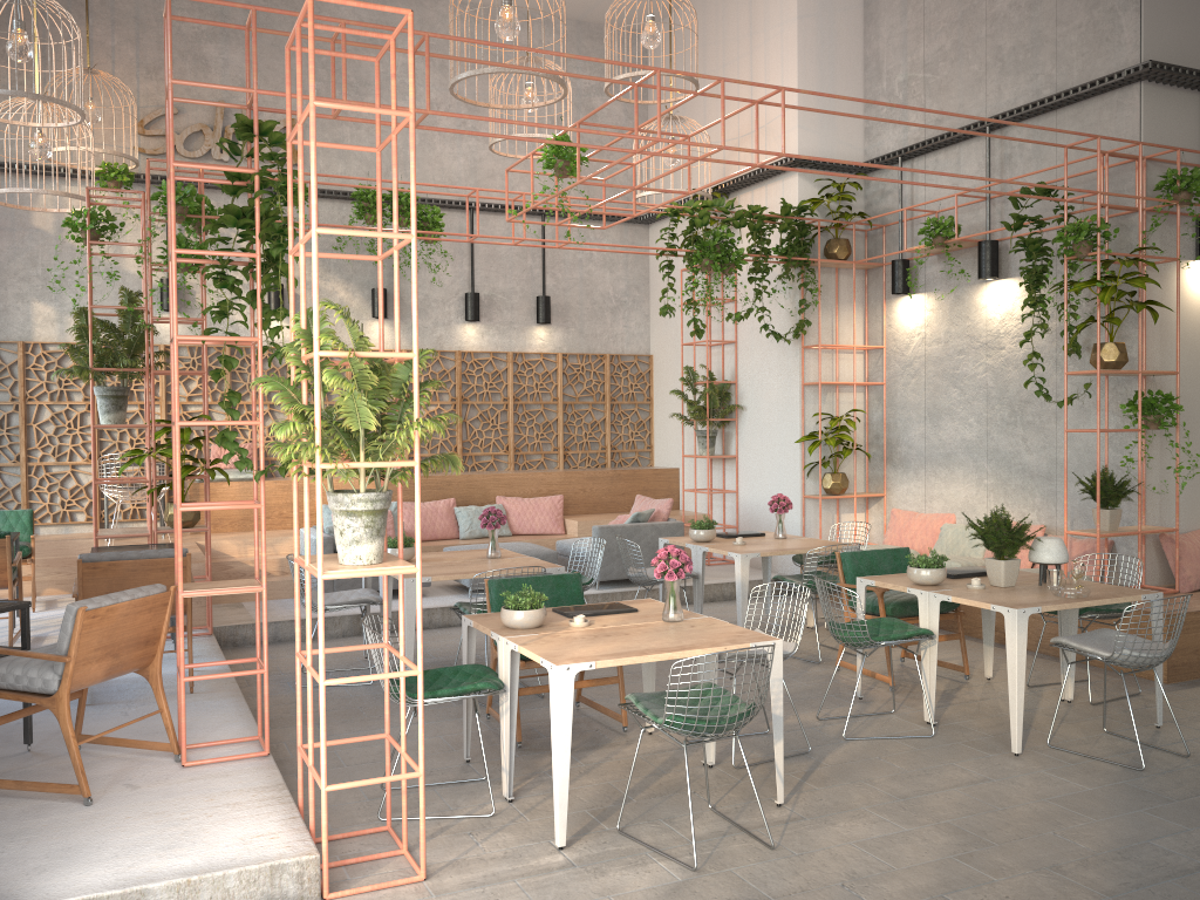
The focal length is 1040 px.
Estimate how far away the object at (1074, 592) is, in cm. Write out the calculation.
Opposite edges: (1056, 593), (1089, 590)
True span: about 20.2 cm
Apparent span = sqrt((1089 - 1056)^2 + (593 - 590)^2) = 33 px
Depth = focal length * true span / apparent span = 1040 * 20.2 / 33 = 636.6 cm
